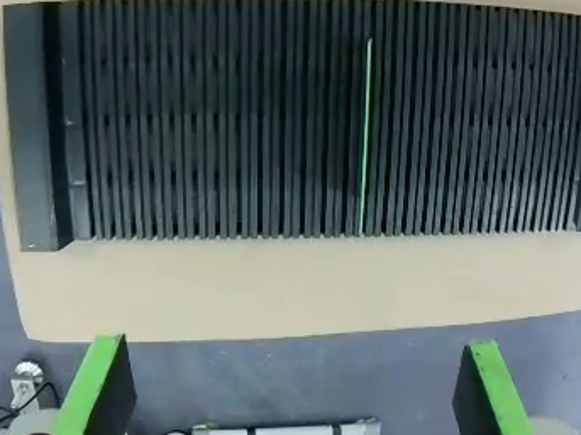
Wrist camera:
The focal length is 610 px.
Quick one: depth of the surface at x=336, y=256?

Somewhere near 485 millimeters.

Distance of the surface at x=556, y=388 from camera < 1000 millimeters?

No.

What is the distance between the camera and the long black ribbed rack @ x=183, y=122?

The depth is 423 millimeters.

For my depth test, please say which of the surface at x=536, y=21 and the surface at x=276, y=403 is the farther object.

The surface at x=276, y=403.

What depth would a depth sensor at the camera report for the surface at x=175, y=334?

Looks like 499 millimeters.

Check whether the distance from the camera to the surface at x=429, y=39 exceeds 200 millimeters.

Yes.

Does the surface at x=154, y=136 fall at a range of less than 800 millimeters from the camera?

Yes.

